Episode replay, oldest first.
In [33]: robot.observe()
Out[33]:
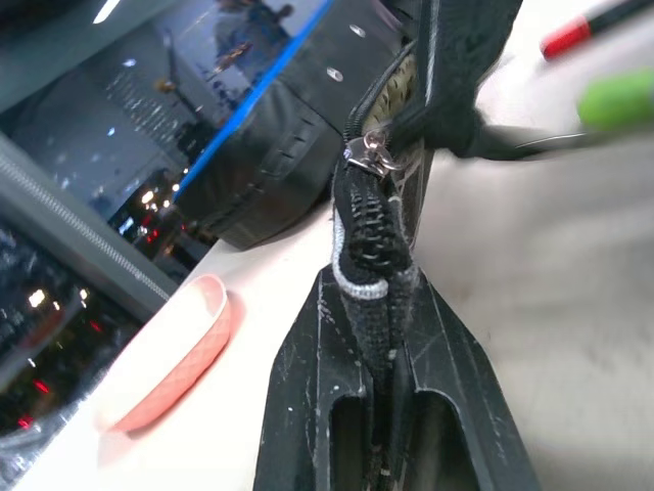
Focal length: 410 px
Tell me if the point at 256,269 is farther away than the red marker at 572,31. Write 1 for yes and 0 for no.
1

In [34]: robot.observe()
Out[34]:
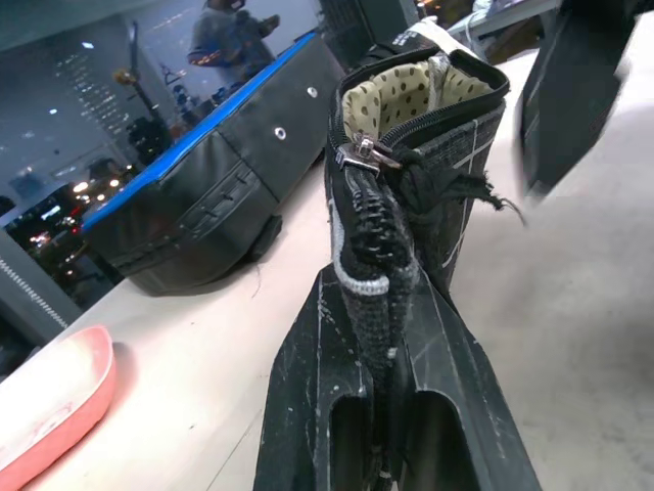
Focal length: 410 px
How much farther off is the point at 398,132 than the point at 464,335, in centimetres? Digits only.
3.5

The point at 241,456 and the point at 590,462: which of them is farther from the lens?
point at 241,456

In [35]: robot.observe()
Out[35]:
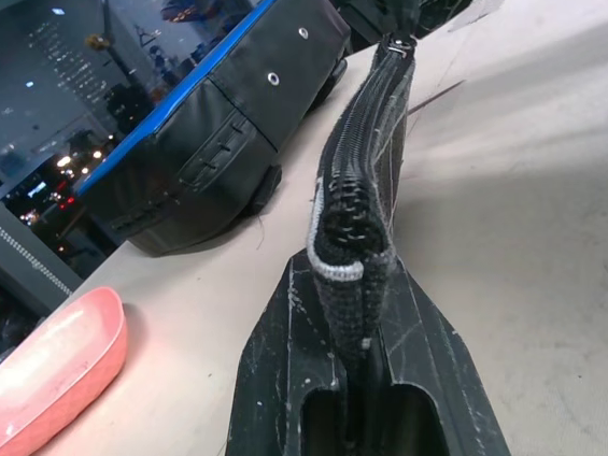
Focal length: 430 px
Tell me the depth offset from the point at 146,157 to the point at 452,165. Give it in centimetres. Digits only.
-7.1

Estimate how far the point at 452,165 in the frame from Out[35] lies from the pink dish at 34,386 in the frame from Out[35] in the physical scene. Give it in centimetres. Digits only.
38.6

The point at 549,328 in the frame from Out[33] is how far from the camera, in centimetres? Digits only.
15.4

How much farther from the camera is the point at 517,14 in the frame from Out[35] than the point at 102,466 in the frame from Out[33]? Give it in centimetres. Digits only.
10.2

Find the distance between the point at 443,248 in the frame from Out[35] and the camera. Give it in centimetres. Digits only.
22.8

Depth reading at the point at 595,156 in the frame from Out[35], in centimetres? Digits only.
21.9

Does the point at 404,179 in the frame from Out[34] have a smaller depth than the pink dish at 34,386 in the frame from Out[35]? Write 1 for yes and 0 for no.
1

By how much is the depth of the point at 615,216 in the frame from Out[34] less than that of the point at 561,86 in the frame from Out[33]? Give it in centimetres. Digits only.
7.1

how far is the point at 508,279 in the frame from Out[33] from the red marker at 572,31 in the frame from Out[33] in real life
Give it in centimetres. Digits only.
24.6

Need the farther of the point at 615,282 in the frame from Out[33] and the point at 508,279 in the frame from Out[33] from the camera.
point at 508,279 in the frame from Out[33]

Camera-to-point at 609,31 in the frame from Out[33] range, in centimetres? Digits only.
29.5

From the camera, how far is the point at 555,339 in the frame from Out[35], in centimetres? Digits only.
15.7

